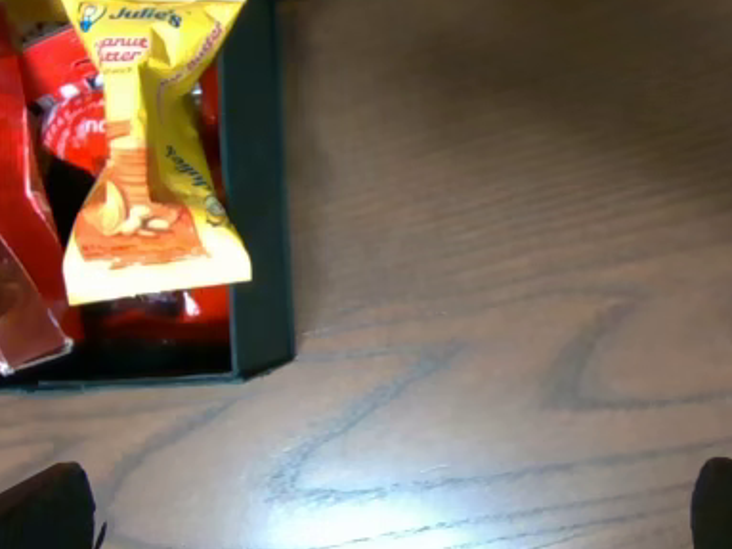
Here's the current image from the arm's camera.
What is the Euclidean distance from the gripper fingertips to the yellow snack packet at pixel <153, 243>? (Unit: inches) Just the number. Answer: 5.7
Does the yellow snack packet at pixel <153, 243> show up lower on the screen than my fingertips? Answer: no
